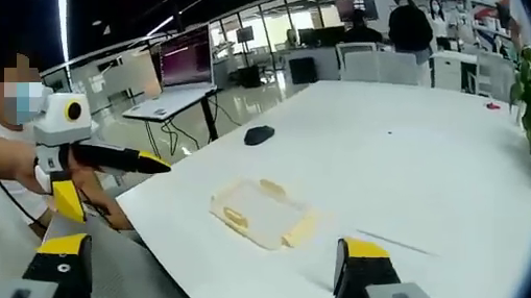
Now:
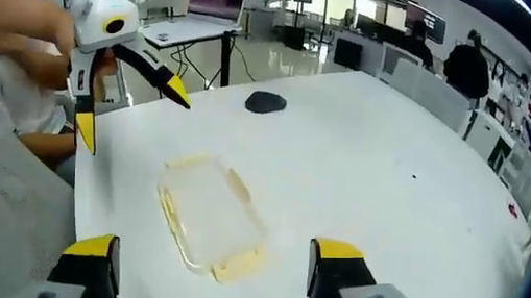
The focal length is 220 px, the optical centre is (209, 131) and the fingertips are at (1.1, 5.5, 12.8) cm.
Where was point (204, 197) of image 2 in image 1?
[252, 205]
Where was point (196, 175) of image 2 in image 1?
[240, 194]
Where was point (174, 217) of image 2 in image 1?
[243, 221]
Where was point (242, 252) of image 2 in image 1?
[295, 224]
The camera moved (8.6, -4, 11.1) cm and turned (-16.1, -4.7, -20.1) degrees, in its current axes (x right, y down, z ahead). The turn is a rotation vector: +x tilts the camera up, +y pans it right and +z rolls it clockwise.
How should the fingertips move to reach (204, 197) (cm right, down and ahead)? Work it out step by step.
In image 1: (252, 205)
Lens distortion: small
Corrected for the turn = (252, 205) rotated by (16.1, 4.7, 20.1) degrees = (251, 155)
Disparity in x = 251 - 204 = 47 px
Pixels from centre = 251 - 209 = 42 px
Depth = (focal length × move right - pixels from centre × move ahead) / disparity = (220 × 8.6 - 42 × 11.1) / 47 = (1892 - 466.2) / 47 = 1425.8 / 47 = 30.3 cm
Right of the camera ≈ -0.7 cm
Down from the camera ≈ 9.3 cm
Offset = (right, down, depth) - fingertips = (-0.7, 9.3, 30.3) - (1.1, 5.5, 12.8) = (-1.8, 3.8, 17.5) cm
Would closing now pinch that exact spot? no
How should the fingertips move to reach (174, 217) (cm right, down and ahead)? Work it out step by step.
In image 1: (243, 221)
Lens distortion: small
Corrected for the turn = (243, 221) rotated by (16.1, 4.7, 20.1) degrees = (237, 165)
Disparity in x = 237 - 174 = 63 px
Pixels from centre = 237 - 209 = 28 px
Depth = (focal length × move right - pixels from centre × move ahead) / disparity = (220 × 8.6 - 28 × 11.1) / 63 = (1892 - 310.8) / 63 = 1581.2 / 63 = 25.1 cm
Right of the camera ≈ -4.2 cm
Down from the camera ≈ 10.4 cm
Offset = (right, down, depth) - fingertips = (-4.2, 10.4, 25.1) - (1.1, 5.5, 12.8) = (-5.3, 4.9, 12.3) cm
Would closing now pinch that exact spot? no
